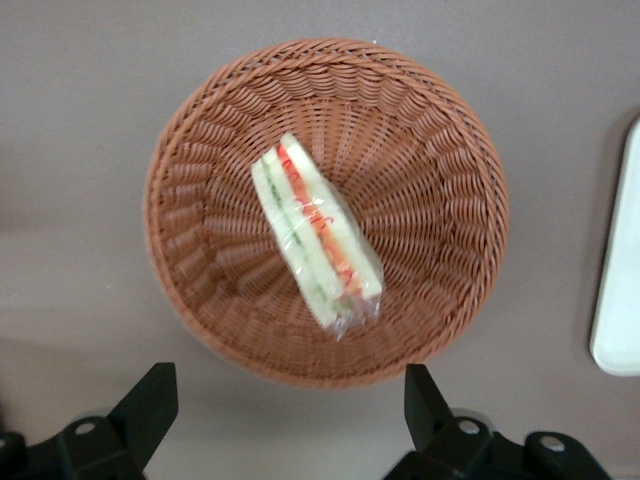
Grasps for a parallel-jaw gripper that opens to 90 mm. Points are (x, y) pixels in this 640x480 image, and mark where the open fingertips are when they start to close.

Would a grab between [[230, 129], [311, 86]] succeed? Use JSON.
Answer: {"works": false, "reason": "misses"}

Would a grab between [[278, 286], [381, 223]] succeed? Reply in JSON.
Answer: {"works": true}

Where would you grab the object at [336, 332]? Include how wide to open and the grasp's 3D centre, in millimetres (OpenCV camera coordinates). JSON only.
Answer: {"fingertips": [[284, 288], [370, 219]], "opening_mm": 80, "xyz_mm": [2, 7, 273]}

